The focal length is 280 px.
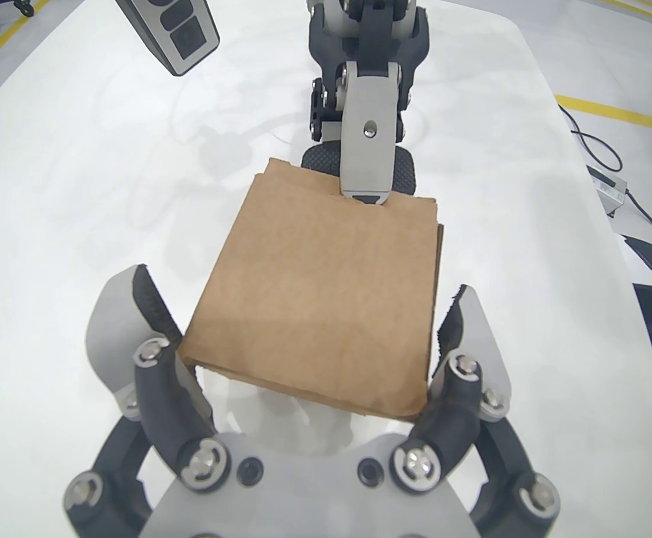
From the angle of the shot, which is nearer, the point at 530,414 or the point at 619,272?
the point at 530,414

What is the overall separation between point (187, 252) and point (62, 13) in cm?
242.8

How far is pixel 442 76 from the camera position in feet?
1.025

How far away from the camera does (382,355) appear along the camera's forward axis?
9.1 cm

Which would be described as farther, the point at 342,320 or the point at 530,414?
the point at 530,414

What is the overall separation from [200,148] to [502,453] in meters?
0.261

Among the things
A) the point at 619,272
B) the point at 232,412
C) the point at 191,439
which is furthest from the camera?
the point at 619,272

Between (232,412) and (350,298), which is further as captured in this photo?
(232,412)

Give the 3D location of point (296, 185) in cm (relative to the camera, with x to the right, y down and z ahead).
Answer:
(-1.3, -3.5, 11.9)

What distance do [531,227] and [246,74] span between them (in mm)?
298

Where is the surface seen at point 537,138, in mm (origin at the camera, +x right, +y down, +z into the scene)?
(217, -134, 286)

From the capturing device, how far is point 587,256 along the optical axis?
0.227 m

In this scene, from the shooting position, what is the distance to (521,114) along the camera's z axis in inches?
11.84

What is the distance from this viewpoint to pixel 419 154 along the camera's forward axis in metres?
0.253

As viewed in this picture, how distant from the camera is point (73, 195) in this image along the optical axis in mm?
195

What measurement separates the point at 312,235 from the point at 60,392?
0.544 feet

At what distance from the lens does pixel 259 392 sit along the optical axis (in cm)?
15.4

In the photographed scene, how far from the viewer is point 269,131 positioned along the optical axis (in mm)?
242

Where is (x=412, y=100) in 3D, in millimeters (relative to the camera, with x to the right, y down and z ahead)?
(88, -172, 287)

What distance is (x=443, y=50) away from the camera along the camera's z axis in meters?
0.337

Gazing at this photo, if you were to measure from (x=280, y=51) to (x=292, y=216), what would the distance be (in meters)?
0.284

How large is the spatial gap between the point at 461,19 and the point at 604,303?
1.359ft

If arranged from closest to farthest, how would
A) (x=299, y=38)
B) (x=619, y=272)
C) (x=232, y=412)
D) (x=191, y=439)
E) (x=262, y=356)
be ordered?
(x=191, y=439) → (x=262, y=356) → (x=232, y=412) → (x=619, y=272) → (x=299, y=38)
